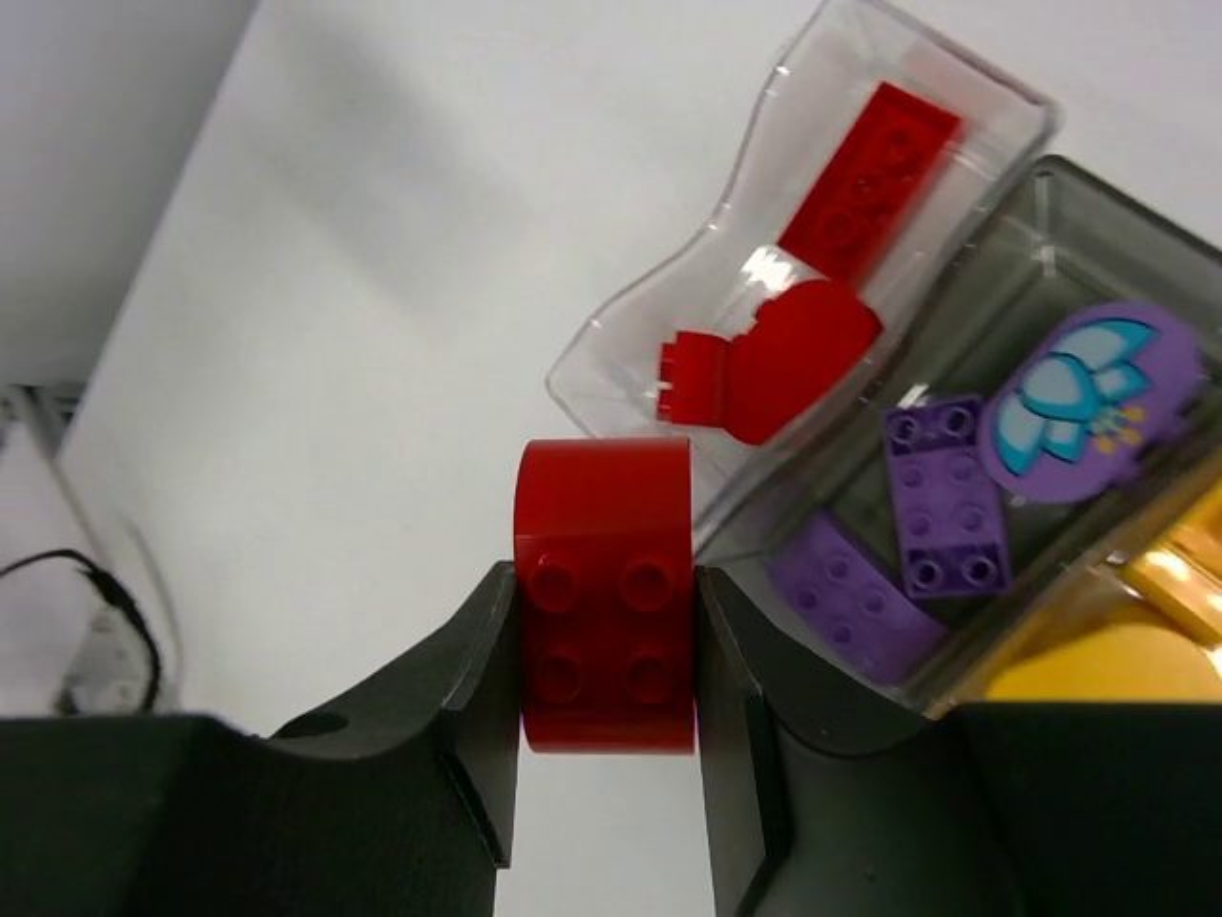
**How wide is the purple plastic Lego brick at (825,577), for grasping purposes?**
2.9 centimeters

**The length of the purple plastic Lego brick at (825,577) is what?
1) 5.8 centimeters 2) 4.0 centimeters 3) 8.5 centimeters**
1

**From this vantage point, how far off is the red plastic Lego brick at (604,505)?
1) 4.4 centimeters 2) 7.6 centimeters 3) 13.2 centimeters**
3

